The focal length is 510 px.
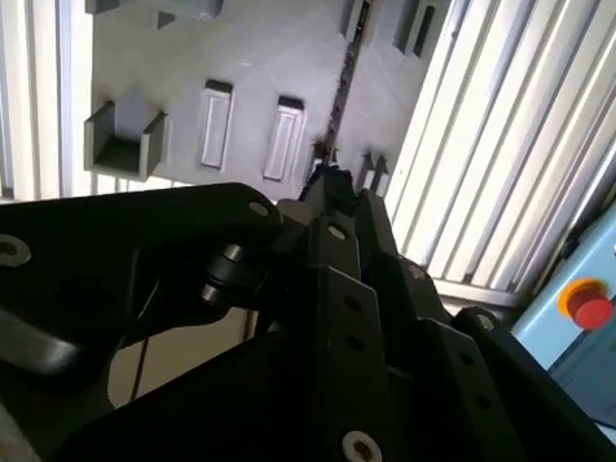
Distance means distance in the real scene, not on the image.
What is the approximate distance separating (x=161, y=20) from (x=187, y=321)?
237 mm

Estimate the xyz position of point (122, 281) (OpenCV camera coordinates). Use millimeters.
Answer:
(-28, 8, 77)

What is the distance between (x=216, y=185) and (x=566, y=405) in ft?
0.273

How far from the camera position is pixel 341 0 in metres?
0.303

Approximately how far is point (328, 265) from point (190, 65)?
0.262 metres

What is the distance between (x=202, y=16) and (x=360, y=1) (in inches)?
5.25

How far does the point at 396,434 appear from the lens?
6.8cm

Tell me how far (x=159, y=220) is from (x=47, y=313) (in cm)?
2.9

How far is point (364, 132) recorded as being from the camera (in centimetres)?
34.4

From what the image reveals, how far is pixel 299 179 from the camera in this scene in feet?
1.180

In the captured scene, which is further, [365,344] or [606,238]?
[606,238]

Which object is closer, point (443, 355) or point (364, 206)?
point (443, 355)

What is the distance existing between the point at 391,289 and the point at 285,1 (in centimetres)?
24.1

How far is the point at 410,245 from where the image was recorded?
1.313 feet

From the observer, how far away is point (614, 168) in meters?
0.365

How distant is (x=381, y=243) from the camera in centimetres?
13.2

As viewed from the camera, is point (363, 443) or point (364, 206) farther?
point (364, 206)

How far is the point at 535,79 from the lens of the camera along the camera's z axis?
0.333 metres

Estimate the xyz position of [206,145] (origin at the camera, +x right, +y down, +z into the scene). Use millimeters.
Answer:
(-68, -57, 344)

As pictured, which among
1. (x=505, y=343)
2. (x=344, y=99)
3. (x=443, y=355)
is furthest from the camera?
(x=344, y=99)

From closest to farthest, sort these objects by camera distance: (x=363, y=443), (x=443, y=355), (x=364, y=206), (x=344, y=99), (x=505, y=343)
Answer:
(x=363, y=443)
(x=443, y=355)
(x=505, y=343)
(x=364, y=206)
(x=344, y=99)

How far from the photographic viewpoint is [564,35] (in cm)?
31.9

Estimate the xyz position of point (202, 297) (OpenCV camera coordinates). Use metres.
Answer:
(-0.021, 0.013, 0.102)
